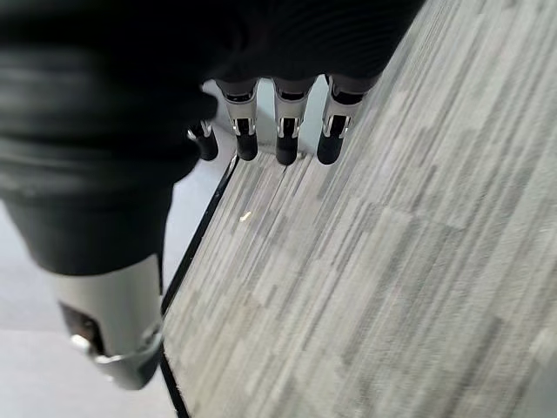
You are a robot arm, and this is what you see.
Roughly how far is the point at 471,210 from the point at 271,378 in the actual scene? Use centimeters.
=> About 71.7 cm.
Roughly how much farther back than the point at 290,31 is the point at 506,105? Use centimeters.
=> About 54.0 cm.
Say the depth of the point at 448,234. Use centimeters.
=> About 62.6 cm.
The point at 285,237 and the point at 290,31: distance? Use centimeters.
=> About 91.5 cm.
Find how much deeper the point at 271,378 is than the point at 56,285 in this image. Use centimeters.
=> About 79.2 cm.
